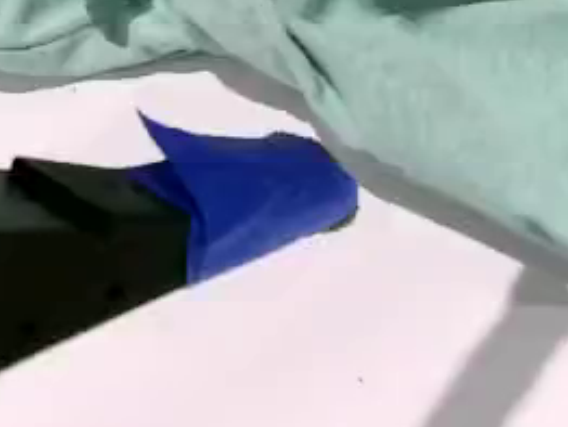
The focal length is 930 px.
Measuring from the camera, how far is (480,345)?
0.546 ft

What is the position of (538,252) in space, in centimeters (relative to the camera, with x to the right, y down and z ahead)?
(4.7, 0.8, 16.7)

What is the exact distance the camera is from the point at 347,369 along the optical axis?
0.179 m

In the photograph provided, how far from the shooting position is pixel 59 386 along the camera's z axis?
21.3cm

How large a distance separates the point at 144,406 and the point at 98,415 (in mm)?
11

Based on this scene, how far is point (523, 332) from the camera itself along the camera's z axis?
6.42 inches

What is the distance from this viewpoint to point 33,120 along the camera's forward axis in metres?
0.251

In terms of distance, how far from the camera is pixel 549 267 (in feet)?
0.541

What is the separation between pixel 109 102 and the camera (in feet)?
0.788

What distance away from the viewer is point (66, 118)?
0.246 meters

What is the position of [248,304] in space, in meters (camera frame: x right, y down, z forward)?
(-0.007, 0.021, 0.196)

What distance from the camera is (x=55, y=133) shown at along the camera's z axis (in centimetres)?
24.6

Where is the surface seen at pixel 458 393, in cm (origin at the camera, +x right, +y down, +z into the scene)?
(3.1, 3.6, 16.5)
